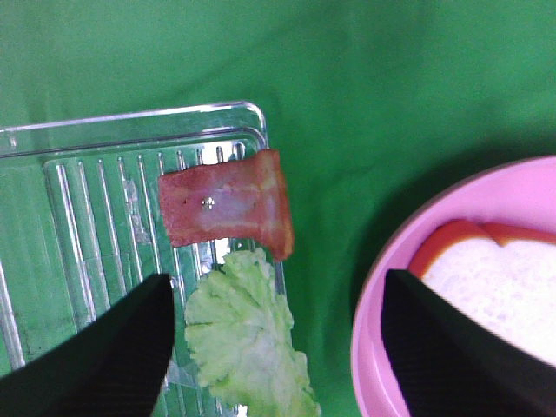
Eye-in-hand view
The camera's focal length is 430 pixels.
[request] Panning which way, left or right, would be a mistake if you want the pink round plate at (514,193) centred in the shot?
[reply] left
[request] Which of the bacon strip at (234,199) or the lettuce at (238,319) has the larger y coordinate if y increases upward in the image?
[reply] the bacon strip
